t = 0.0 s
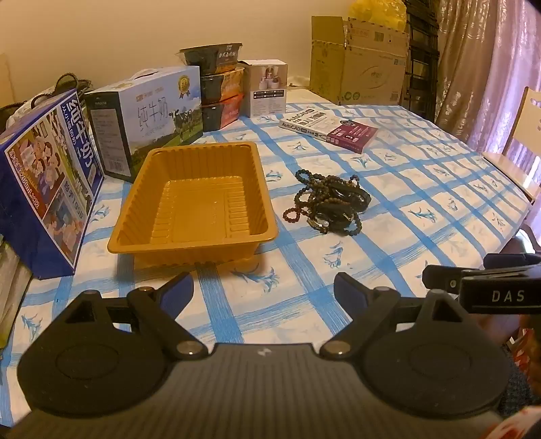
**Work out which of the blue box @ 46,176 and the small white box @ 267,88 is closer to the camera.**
the blue box

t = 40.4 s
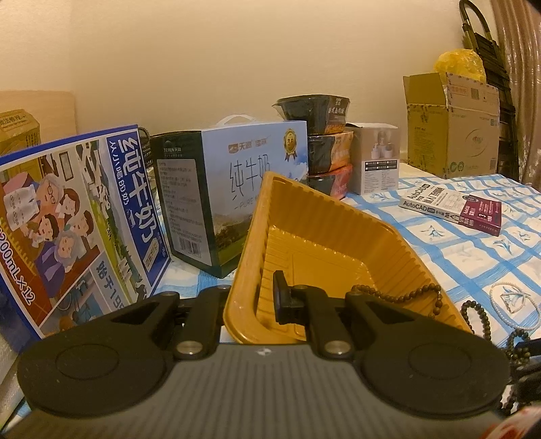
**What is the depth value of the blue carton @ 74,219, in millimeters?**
175 millimeters

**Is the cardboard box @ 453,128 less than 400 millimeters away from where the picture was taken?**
no

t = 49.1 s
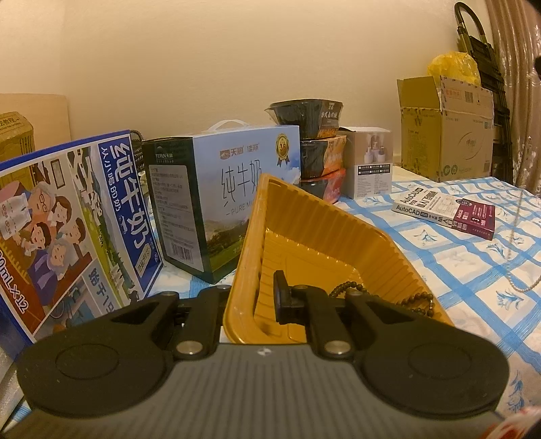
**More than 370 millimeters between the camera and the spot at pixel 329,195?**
yes

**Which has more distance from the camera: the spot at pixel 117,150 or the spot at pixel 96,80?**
the spot at pixel 96,80

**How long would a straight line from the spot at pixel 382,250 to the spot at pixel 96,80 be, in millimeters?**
1344 millimeters

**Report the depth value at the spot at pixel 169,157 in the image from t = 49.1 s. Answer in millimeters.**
300 millimeters

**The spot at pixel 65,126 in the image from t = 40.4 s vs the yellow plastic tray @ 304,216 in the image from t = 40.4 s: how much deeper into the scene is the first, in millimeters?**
551 millimeters

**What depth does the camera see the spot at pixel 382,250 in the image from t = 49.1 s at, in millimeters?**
313 millimeters

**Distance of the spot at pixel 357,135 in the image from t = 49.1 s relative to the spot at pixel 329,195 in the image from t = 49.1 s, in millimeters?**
171 millimeters

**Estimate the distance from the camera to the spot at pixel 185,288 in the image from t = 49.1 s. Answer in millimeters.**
330 millimeters

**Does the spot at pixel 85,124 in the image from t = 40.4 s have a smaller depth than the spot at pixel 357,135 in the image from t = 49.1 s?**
no

